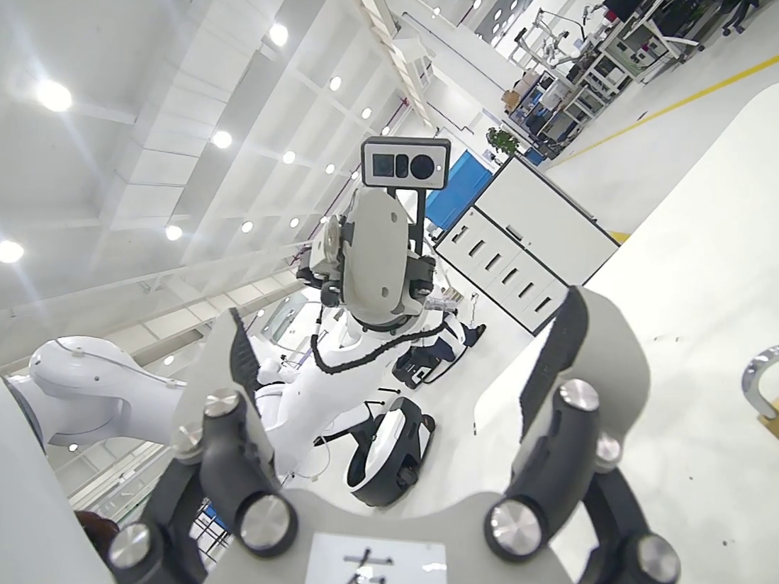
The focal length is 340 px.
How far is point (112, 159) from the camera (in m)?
3.006
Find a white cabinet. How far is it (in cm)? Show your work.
Position in the image: (523, 256)
Opposite edges: (484, 294), (566, 199)
Span in the image = sqrt((566 - 484)^2 + (294 - 199)^2) = 125 px
True span ≈ 75.6 cm
Distance = focal length * true span / span in the image = 340 * 75.6 / 125 = 205.6 cm
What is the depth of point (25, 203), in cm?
261.5
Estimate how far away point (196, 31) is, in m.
2.697
